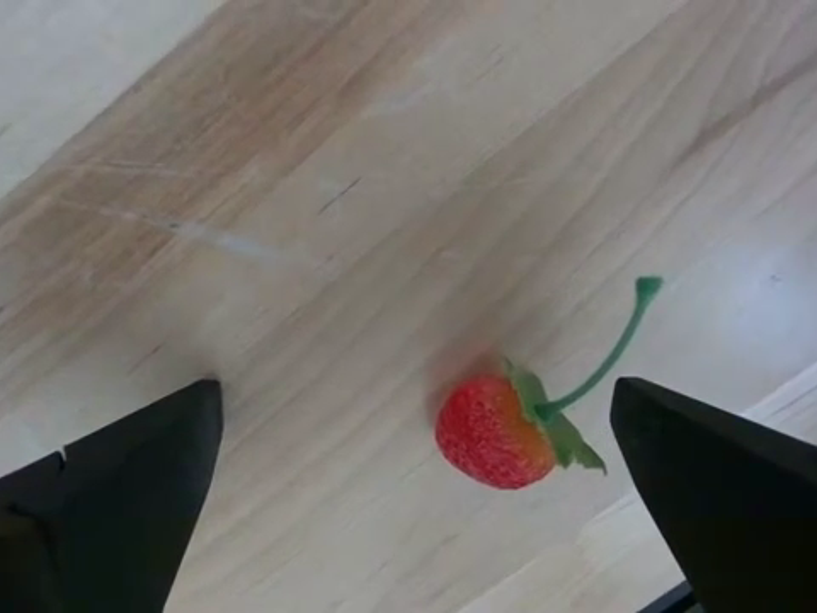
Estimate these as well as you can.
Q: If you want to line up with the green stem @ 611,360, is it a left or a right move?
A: right
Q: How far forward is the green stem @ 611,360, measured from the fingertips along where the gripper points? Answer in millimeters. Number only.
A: 13
